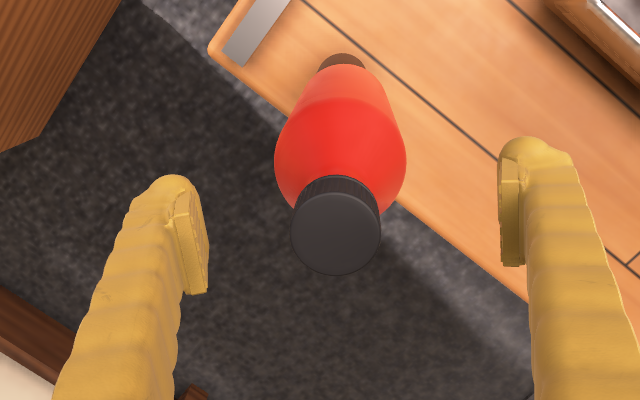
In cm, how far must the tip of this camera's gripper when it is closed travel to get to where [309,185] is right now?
2.2

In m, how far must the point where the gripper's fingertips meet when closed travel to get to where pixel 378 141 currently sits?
0.04

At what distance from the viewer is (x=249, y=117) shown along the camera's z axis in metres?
1.60

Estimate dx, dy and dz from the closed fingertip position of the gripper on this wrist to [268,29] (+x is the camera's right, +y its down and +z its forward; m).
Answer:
(-0.069, -0.192, 0.394)

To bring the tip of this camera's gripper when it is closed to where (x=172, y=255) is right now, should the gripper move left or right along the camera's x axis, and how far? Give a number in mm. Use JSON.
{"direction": "left", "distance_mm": 61}

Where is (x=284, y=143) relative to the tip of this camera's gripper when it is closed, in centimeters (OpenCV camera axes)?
(-2.9, -3.0, 4.5)

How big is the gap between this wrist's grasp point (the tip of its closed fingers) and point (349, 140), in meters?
0.04

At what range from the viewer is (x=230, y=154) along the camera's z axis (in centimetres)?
163.6

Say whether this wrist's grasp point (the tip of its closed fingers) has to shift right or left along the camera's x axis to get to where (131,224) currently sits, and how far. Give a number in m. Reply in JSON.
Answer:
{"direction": "left", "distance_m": 0.079}

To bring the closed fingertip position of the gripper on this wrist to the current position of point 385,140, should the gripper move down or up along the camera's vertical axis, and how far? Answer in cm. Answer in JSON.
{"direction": "up", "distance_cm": 3.0}

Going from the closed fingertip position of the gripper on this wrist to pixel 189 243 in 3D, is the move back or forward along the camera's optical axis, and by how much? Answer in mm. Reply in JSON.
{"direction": "back", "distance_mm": 33}

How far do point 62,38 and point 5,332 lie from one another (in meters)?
0.95

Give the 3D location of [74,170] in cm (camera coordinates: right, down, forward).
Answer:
(-73.6, -8.8, 168.0)

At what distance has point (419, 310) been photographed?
69.76 inches

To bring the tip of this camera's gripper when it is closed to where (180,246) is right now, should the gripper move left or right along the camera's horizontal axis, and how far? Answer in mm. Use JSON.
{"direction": "left", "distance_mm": 61}

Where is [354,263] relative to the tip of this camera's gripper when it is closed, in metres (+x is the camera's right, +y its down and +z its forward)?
(0.001, 0.022, -0.026)

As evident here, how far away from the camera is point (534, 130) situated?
0.67 metres

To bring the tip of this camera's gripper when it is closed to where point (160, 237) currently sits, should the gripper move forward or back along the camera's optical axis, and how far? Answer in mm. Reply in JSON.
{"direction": "back", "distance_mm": 47}

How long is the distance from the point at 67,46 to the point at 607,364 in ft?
4.79

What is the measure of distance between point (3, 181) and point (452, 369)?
153.2cm
